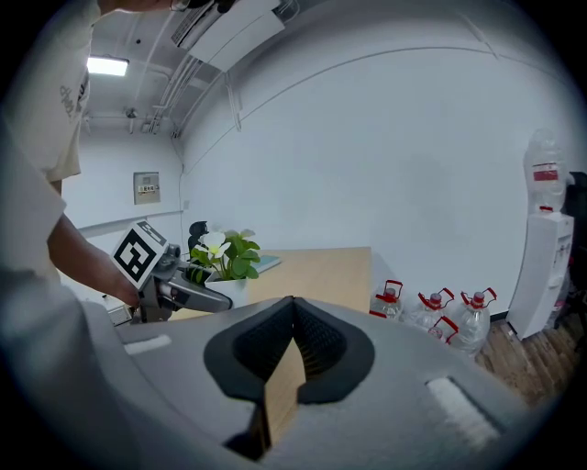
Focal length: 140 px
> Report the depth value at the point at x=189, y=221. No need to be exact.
It's 83 in away.
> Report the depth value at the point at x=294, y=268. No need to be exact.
It's 27 in away.
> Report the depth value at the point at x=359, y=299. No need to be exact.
It's 14 in away.
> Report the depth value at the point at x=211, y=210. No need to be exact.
It's 66 in away.
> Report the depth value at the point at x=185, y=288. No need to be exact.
It's 6 in away.
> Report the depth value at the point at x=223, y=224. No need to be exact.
It's 62 in away.
